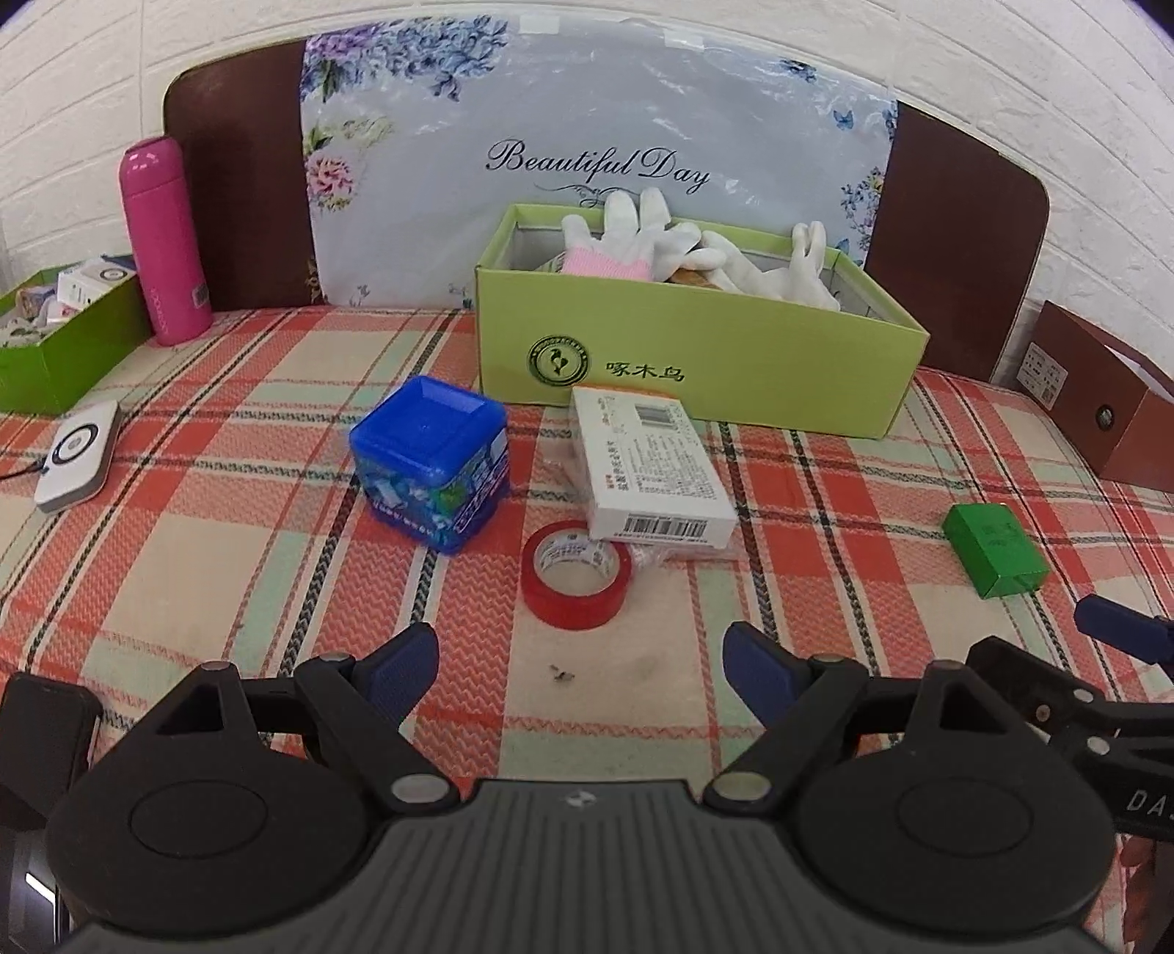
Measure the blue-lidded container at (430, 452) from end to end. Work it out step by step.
Real size ≈ 7.0 cm
Edge pixels: (394, 525), (467, 391)
Size in the image = √((467 - 394)² + (525 - 391)²) = 153 px
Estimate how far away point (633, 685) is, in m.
0.207
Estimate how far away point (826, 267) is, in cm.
40.2
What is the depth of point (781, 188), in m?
0.369
